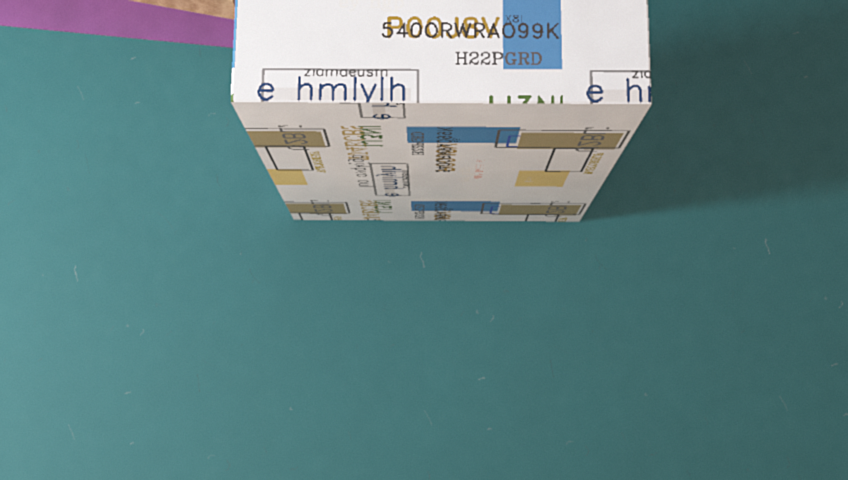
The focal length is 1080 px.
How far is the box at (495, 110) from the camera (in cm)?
45.5
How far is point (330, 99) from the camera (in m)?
0.447
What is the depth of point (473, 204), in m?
0.618
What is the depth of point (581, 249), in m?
0.656
